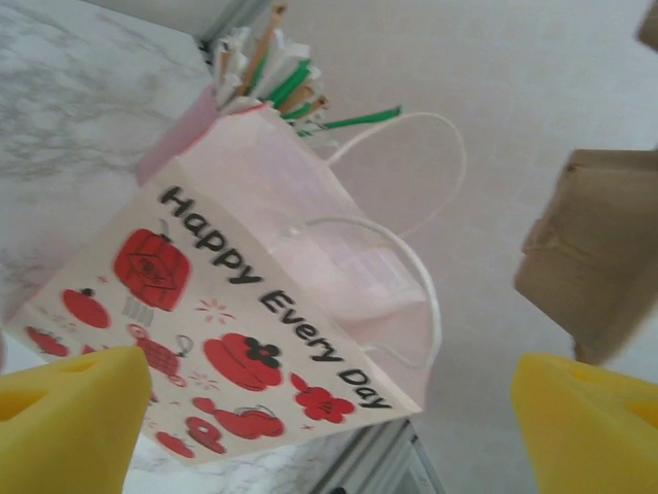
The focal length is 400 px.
- In this picture, how far from the camera is pixel (60, 140)? Give it in cm. A rough figure will do.
- Around 43cm.
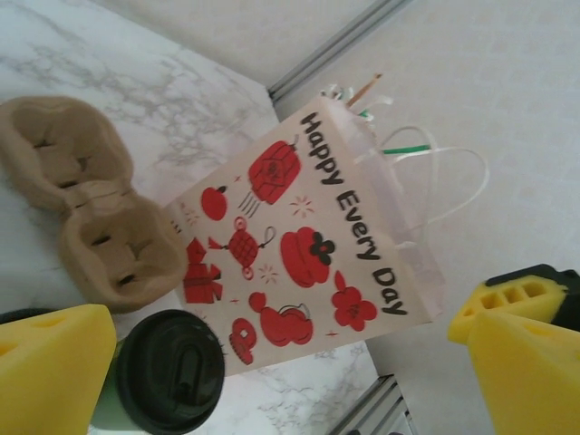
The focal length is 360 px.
- In this picture, how far from the camera is pixel (102, 329)? Give it in cm. A rough figure will do.
- Around 9cm.
